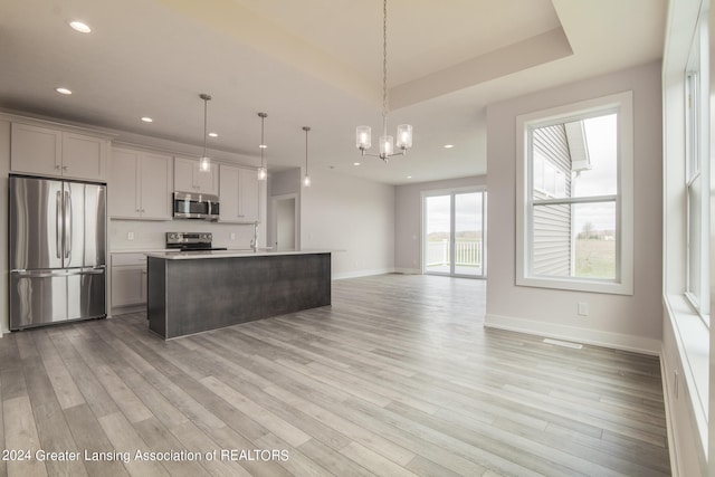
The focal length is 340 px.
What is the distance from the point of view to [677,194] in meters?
2.63

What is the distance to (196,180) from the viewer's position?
18.9 ft

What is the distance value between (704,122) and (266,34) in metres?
3.16

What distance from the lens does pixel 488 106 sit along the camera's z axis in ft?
13.3

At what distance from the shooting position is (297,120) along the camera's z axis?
4645mm

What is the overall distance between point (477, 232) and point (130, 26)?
8.11m

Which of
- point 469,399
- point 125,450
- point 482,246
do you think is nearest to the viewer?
point 125,450

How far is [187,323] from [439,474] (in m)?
3.19

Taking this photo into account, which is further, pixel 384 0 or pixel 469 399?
pixel 384 0

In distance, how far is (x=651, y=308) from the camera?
3.10 meters

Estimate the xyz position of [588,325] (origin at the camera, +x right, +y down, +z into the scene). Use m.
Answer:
(2.35, 0.89, 3.42)

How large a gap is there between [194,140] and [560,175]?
17.6ft

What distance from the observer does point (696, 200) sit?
2.13 metres

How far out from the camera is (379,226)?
9922 millimetres

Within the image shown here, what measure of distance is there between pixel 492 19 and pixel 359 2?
1182mm

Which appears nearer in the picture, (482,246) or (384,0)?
(384,0)

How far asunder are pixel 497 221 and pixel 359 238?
550 cm

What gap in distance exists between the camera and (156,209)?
5.33 meters

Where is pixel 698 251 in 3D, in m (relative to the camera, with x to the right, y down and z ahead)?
(2.04, 0.08, 2.01)

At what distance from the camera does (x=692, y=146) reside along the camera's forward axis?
2.32 meters

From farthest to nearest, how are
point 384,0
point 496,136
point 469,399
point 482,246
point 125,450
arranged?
1. point 482,246
2. point 496,136
3. point 384,0
4. point 469,399
5. point 125,450

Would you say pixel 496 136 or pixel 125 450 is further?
pixel 496 136

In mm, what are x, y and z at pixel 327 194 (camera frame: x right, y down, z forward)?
(-735, -1081, 8328)
